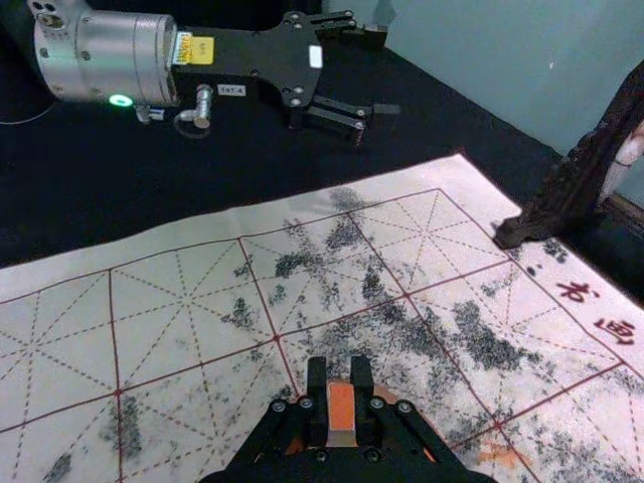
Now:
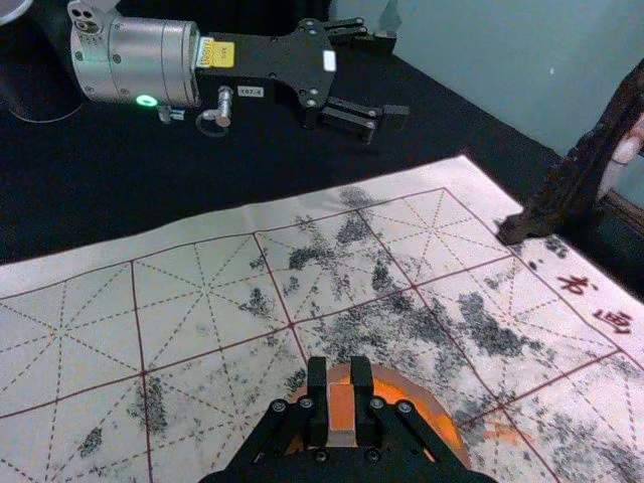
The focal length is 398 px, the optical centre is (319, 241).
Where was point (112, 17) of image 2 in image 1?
[79, 11]
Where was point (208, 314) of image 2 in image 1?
[189, 327]
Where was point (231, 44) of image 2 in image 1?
[211, 39]
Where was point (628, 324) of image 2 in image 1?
[631, 334]
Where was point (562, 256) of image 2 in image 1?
[562, 260]
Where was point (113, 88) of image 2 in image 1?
[83, 87]
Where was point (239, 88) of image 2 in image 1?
[220, 86]
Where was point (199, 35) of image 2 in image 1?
[176, 30]
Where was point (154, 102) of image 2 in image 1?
[128, 101]
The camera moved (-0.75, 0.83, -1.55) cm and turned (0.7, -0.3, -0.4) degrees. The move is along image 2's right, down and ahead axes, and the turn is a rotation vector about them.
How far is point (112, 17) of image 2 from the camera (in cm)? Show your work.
In image 1: (79, 11)
Lens distortion: small
With the camera's turn undone = (79, 11) rotated by (-0.7, 0.3, 0.4) degrees = (85, 17)
Parallax in x = 85 - 112 = -27 px
Pixels from centre = 85 - 319 = -234 px
Depth = (focal length · move right - pixels from centre · move ahead) / parallax = (398 · (-0.75) - (-234) · (-1.55)) / (-27) = (-298.5 - 362.7) / (-27) = -661.2 / (-27) = 24.5 cm
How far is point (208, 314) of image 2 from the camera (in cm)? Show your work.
In image 1: (189, 327)
Lens distortion: small
With the camera's turn undone = (189, 327) rotated by (-0.7, 0.3, 0.4) degrees = (190, 331)
Parallax in x = 190 - 208 = -18 px
Pixels from centre = 190 - 319 = -129 px
Depth = (focal length · move right - pixels from centre · move ahead) / parallax = (398 · (-0.75) - (-129) · (-1.55)) / (-18) = (-298.5 - 199.95) / (-18) = -498.45 / (-18) = 27.7 cm
